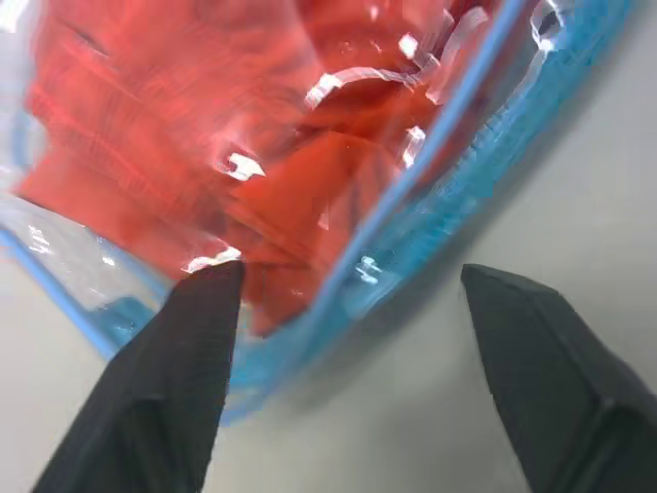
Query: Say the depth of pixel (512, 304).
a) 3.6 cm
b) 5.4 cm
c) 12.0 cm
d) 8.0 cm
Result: d
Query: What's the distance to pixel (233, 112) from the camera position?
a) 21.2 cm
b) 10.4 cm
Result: b
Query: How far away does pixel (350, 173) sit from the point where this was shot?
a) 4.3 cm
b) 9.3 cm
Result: b
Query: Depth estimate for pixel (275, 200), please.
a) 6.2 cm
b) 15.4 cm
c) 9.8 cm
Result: c
